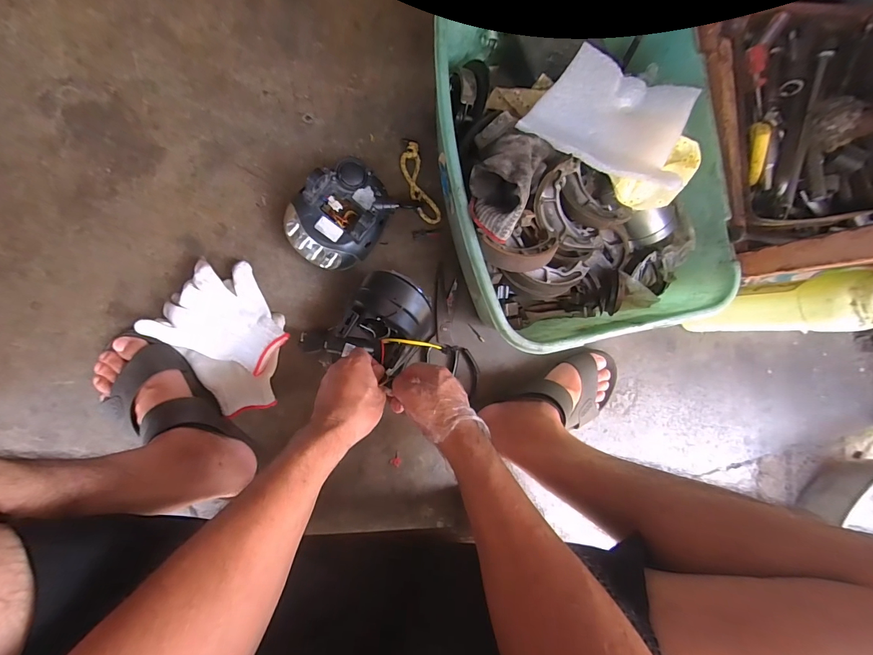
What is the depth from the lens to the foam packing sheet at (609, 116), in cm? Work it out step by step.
Edge pixels: (518, 120), (682, 187)
Physical size across the view ≈ 20.5 cm
Apparent size = √((682 - 518)² + (187 - 120)²) = 177 px
Focal length ≈ 370 px
Depth = focal length × physical size / apparent size = 370 × 20.5 / 177 = 42.9 cm
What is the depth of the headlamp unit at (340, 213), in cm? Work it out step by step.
Edge pixels: (371, 170), (302, 257)
Physical size across the view ≈ 14.8 cm
Apparent size = √((371 - 302)² + (257 - 170)²) = 111 px
Depth = focal length × physical size / apparent size = 370 × 14.8 / 111 = 49.3 cm
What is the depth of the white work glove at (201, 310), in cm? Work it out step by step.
Edge pixels: (133, 323), (263, 369)
Physical size across the view ≈ 18.1 cm
Apparent size = √((263 - 133)² + (369 - 323)²) = 138 px
Depth = focal length × physical size / apparent size = 370 × 18.1 / 138 = 48.5 cm
